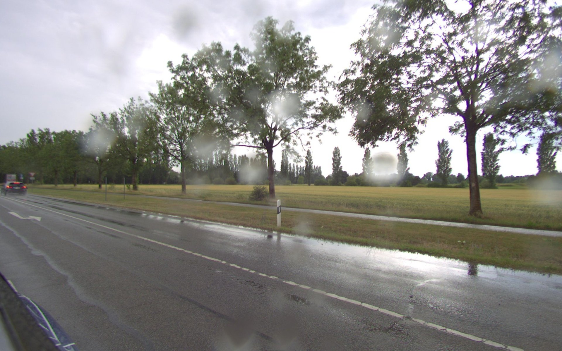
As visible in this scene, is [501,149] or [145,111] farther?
[145,111]

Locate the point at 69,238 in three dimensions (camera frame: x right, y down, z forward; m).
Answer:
(-5.29, 1.58, 7.46)

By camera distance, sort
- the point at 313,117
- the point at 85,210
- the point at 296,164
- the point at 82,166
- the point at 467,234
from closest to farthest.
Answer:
the point at 467,234 < the point at 85,210 < the point at 313,117 < the point at 296,164 < the point at 82,166

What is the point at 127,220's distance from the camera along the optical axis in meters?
11.1

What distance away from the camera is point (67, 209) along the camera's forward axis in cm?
1561

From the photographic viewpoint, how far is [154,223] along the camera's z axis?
10789 mm

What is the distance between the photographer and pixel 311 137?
2533 cm

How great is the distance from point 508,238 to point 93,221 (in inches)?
524

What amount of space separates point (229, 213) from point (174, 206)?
6.39m

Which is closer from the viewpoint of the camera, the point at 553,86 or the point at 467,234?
the point at 467,234

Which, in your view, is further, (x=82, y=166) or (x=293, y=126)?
(x=82, y=166)

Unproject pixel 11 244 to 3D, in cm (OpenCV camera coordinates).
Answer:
(-616, 158, 680)

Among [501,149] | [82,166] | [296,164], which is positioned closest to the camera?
[501,149]

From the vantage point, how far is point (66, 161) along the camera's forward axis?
55528 millimetres

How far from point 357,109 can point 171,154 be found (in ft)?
73.9

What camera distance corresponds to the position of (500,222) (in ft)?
39.5

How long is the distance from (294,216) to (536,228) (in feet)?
30.6

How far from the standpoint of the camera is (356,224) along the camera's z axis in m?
11.0

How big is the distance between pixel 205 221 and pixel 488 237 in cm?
973

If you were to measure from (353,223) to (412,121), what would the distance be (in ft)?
14.9

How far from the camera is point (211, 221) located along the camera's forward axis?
1154cm

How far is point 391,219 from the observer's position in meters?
13.3

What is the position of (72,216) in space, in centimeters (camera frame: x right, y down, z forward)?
(-871, 173, 1246)
